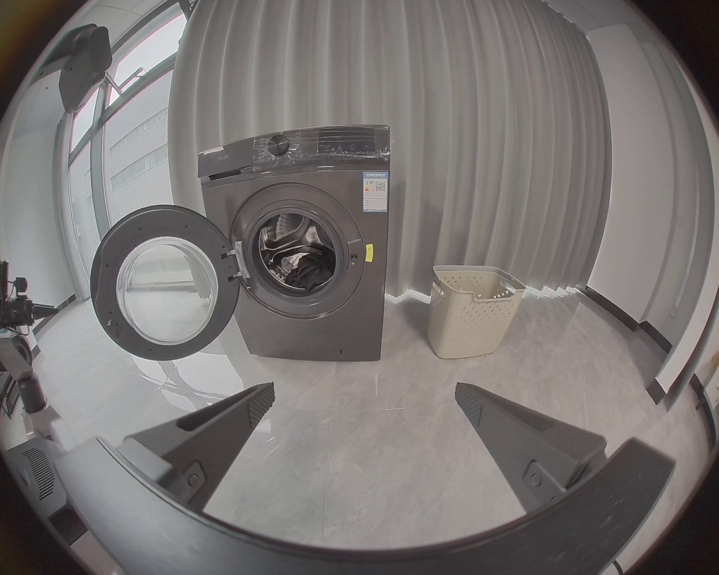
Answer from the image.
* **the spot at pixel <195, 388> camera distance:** 60.9 centimeters
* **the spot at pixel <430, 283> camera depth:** 123.4 centimeters
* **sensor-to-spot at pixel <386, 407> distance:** 60.8 centimeters
